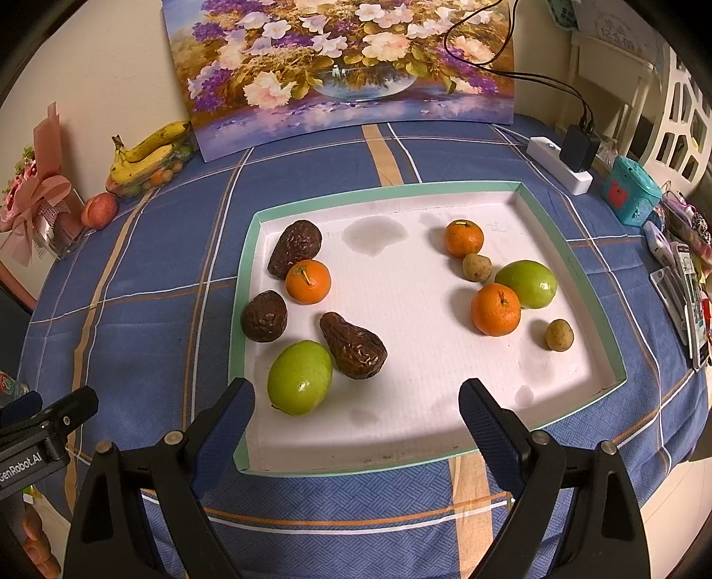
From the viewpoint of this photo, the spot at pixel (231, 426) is 8.4 cm away.
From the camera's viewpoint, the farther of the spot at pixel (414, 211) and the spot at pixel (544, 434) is the spot at pixel (414, 211).
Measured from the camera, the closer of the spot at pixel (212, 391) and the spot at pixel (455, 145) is the spot at pixel (212, 391).
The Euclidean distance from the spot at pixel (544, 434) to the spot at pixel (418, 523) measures 12.4 cm.
